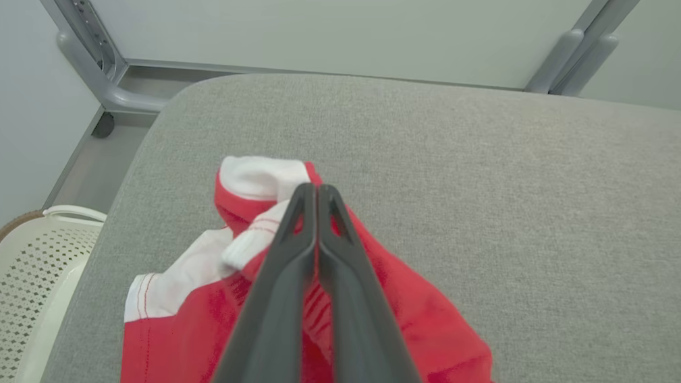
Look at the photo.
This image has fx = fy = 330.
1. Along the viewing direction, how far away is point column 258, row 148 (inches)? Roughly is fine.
12 inches
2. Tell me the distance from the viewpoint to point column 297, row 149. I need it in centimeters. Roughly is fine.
30 centimeters
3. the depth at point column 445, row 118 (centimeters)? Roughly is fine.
33 centimeters
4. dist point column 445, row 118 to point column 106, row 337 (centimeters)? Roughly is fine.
34 centimeters
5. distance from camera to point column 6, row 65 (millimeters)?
413 millimeters
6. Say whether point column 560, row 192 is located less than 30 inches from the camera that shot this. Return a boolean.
true
